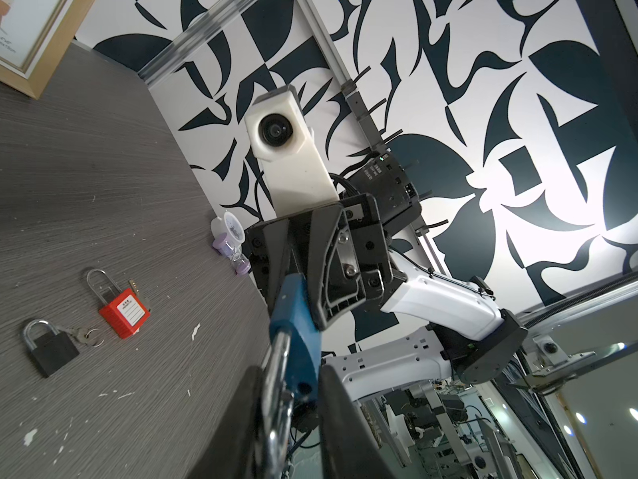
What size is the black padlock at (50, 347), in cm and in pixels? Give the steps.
Real size ≈ 5.2 cm
Edges: (32, 320), (63, 366)
Size in pixels = sqrt((63 - 32)^2 + (366 - 320)^2) = 55 px
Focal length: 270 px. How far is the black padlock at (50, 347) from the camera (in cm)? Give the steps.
Depth = focal length * real size / size in pixels = 270 * 5.2 / 55 = 25.5 cm
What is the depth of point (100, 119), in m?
0.480
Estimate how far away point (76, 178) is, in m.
0.380
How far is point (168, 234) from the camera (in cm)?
50.5
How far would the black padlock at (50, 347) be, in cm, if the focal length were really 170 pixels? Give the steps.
Depth = focal length * real size / size in pixels = 170 * 5.2 / 55 = 16.1 cm
